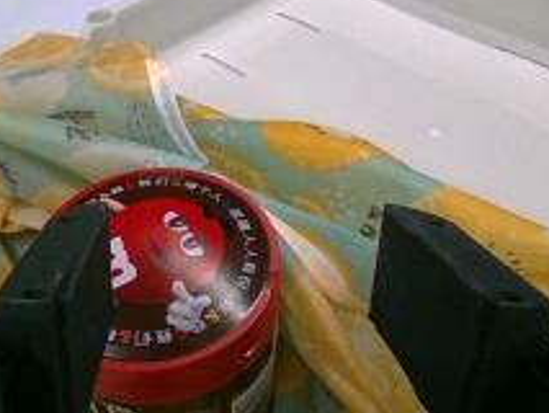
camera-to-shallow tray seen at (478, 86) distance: 309 mm
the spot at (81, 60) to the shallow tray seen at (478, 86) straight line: 208 mm
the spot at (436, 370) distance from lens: 87 mm
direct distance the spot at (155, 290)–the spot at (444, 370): 68 mm
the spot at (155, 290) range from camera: 128 mm
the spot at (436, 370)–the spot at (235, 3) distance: 309 mm
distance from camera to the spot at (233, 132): 178 mm
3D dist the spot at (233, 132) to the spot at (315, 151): 28 mm
